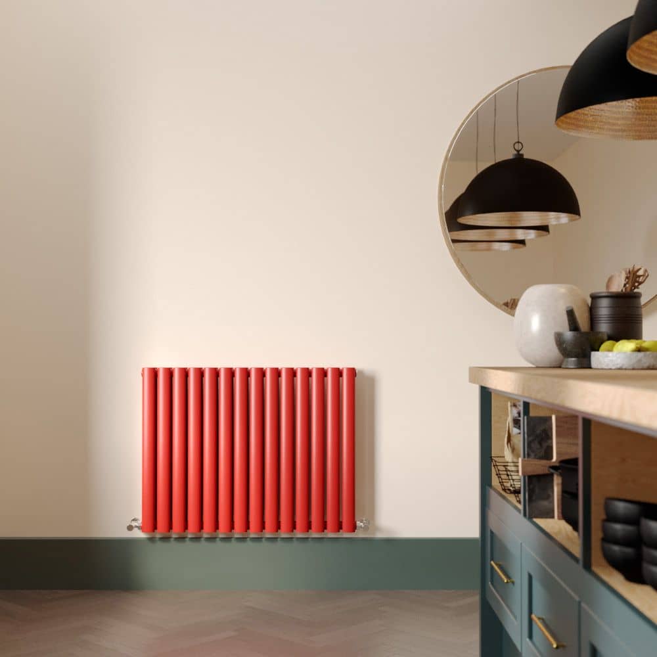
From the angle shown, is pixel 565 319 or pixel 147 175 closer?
pixel 565 319

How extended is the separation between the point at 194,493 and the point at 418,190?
5.15 feet

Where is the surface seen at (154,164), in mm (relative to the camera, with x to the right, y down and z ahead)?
(-743, -698, 3295)

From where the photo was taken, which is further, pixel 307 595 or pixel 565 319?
pixel 307 595

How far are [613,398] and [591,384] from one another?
102 millimetres

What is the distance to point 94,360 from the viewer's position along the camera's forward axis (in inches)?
129

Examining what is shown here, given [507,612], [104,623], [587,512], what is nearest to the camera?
[587,512]

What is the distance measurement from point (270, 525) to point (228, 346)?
29.9 inches

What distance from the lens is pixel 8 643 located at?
2.65 m

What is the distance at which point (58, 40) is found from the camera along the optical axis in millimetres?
3301

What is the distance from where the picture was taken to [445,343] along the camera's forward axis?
3285mm

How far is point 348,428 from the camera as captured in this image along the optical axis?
316 centimetres

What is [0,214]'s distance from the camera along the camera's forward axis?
10.8 ft

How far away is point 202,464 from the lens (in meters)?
3.18

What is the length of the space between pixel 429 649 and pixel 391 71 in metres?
2.28

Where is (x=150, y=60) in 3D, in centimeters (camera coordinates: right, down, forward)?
(-76, -114, 330)

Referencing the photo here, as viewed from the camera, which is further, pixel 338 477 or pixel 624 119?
pixel 338 477

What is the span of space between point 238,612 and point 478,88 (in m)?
2.34

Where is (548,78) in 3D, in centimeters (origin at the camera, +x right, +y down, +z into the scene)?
(92, -105, 324)

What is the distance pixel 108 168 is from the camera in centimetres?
329

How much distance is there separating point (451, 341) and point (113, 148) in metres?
1.66

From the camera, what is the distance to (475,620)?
2.86 meters

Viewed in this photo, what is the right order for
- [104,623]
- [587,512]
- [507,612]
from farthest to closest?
[104,623] → [507,612] → [587,512]
